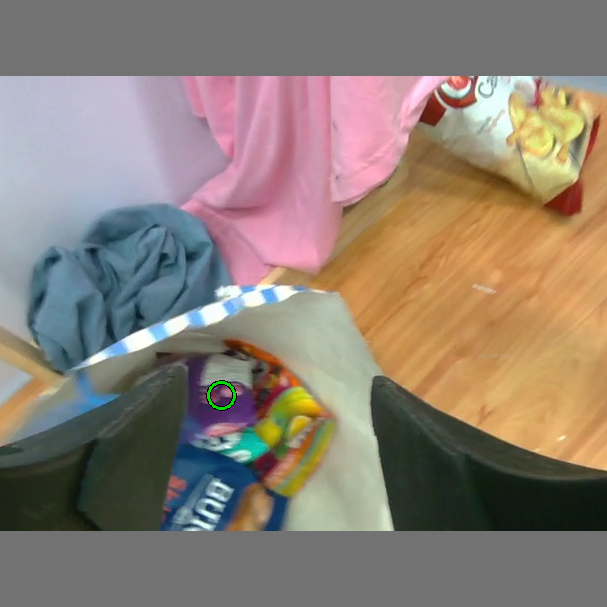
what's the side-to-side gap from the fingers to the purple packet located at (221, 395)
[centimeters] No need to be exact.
left: 5 centimetres
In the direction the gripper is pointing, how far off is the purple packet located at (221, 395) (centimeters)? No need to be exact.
around 10 centimetres
